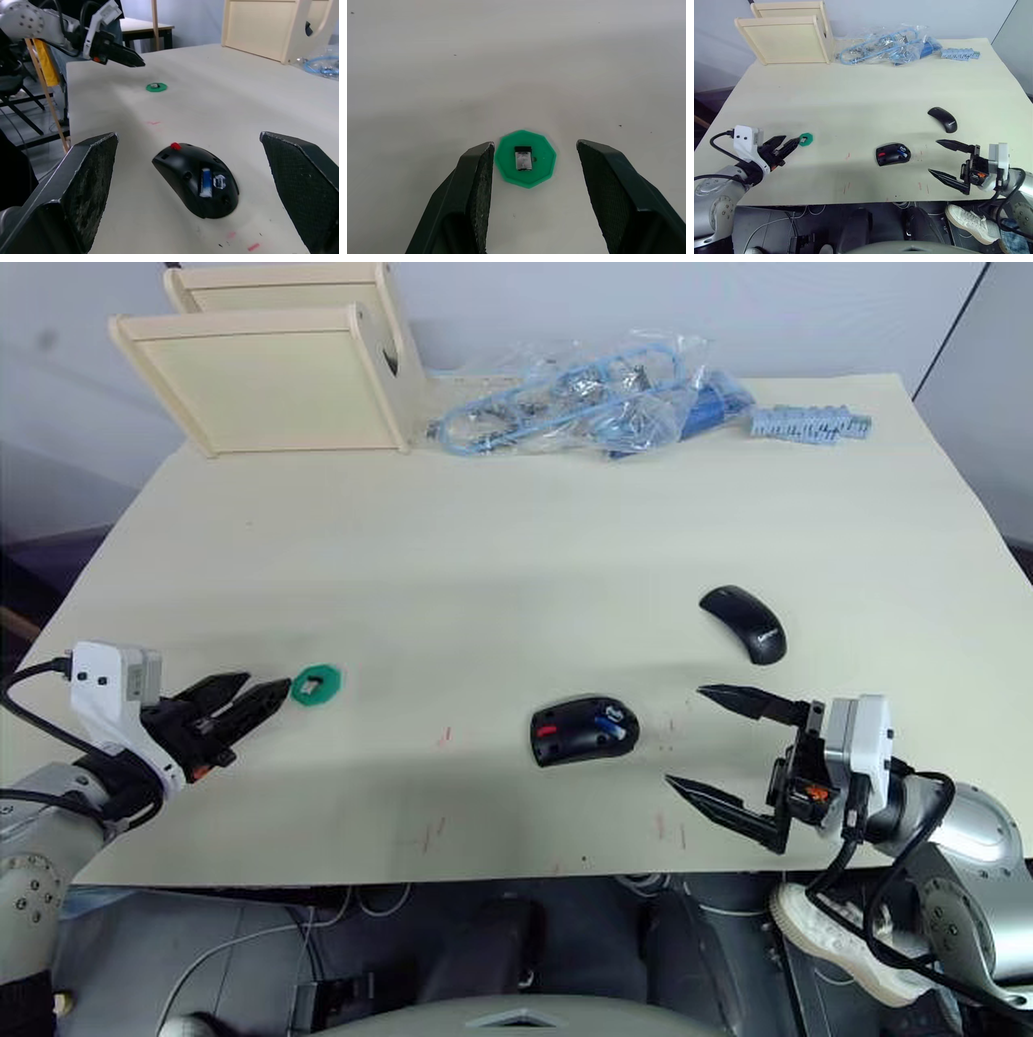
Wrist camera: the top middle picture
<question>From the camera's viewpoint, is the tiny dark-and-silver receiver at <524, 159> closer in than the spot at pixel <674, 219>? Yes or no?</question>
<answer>No</answer>
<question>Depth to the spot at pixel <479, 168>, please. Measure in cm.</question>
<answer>7.1 cm</answer>
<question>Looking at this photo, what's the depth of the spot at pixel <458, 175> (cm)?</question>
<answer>6.7 cm</answer>
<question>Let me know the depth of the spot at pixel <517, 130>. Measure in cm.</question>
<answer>18.0 cm</answer>
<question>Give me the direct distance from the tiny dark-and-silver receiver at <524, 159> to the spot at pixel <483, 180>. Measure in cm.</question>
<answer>8.6 cm</answer>
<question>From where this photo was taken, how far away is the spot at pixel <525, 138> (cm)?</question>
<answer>17.6 cm</answer>
